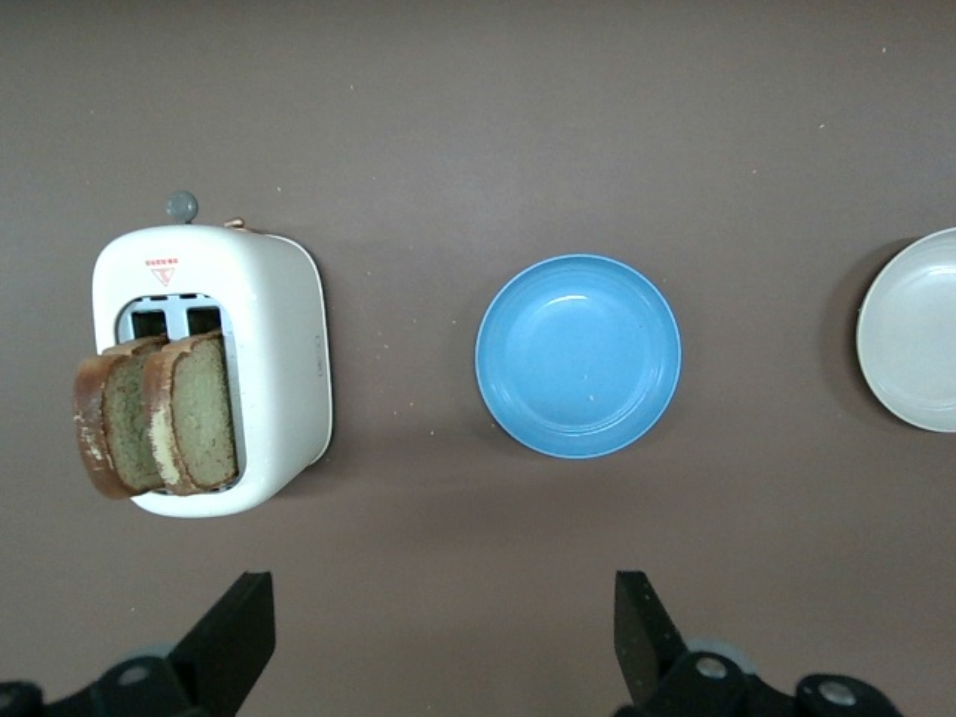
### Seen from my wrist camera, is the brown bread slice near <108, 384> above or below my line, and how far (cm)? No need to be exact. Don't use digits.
up by three centimetres

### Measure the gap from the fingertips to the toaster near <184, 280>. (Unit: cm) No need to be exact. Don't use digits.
thirty-five centimetres

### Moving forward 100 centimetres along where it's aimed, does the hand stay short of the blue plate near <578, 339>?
no

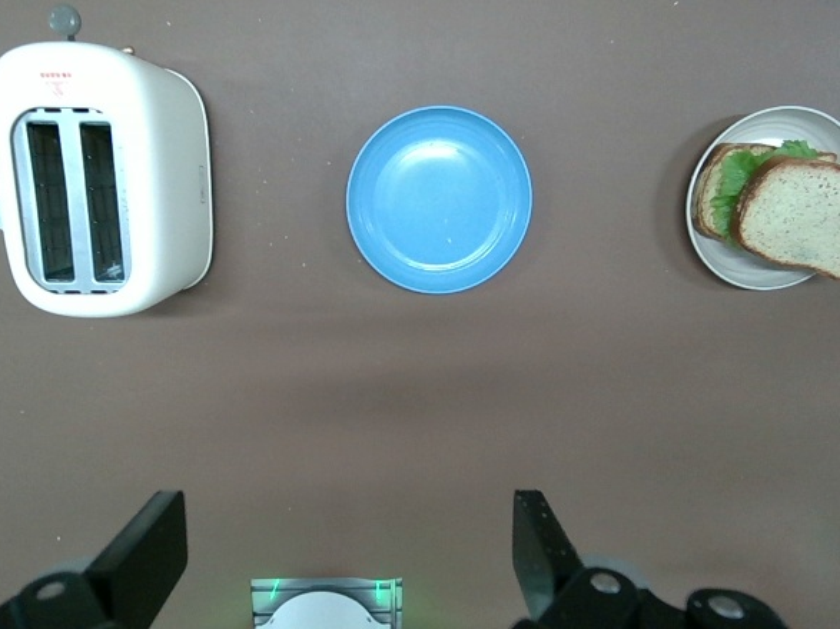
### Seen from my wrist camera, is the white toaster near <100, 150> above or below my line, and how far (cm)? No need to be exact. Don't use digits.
up by fifteen centimetres

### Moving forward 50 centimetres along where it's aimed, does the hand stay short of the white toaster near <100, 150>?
no

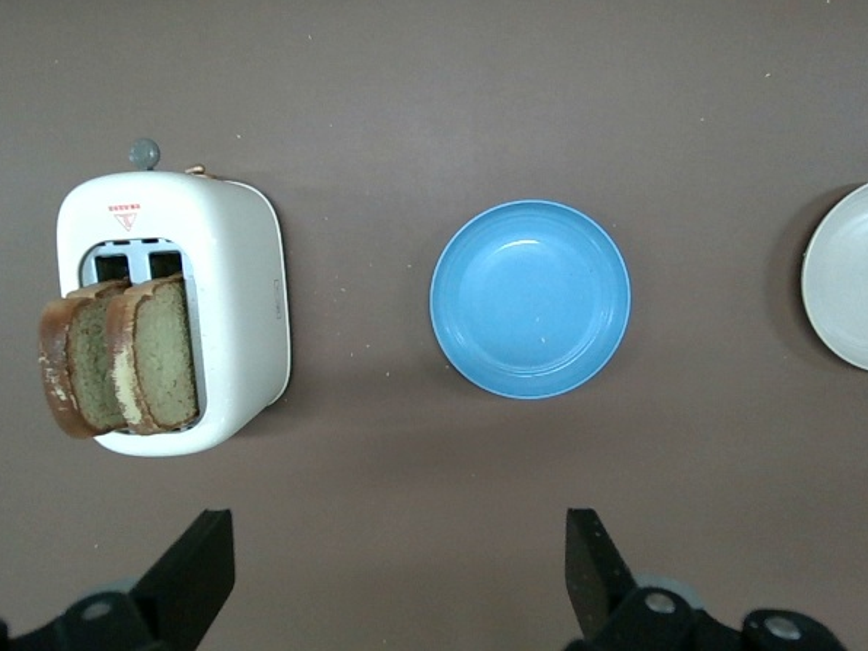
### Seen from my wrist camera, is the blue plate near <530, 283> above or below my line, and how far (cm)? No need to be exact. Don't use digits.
up by five centimetres

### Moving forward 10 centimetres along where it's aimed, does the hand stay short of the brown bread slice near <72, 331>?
yes

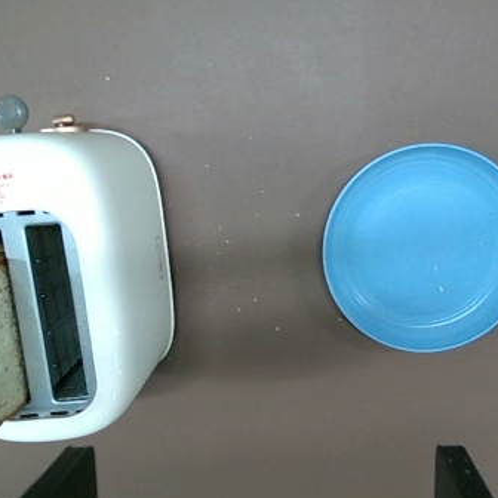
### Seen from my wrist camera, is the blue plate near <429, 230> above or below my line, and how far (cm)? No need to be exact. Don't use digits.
up by four centimetres

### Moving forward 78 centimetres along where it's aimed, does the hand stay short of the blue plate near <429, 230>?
no

